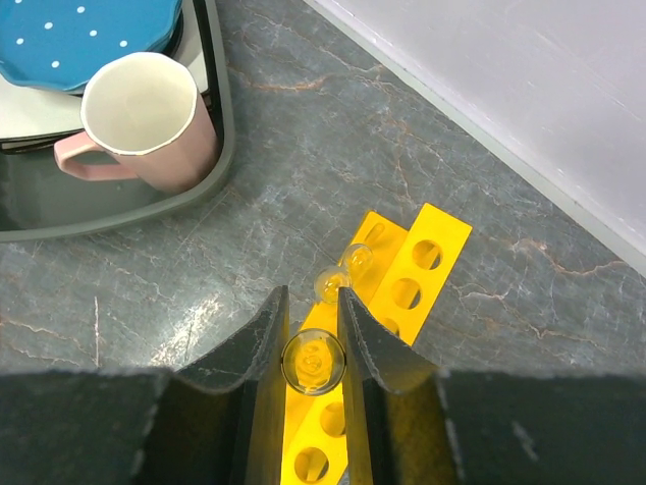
Operator: What is the distance between the camera and the yellow rack at (423, 258)? Answer in millimeters. No need to be exact.
Robot: roughly 290 millimeters
Operator: Estimate depth: the spot at (546, 109). Answer in millimeters. No need to be exact.
Robot: roughly 349 millimeters
Operator: What is the distance between the camera and the spot at (241, 198)? Answer in millimeters. No need to be exact.
Robot: roughly 386 millimeters
Operator: Tell me which of the spot at (520, 76) and the spot at (130, 383) sits nearer to the lens.
Robot: the spot at (130, 383)
Operator: How far apart, point to point, are the yellow rack at (423, 258) and the spot at (241, 198)? Answer in millimeters. No need to be exact.
Robot: roughly 188 millimeters
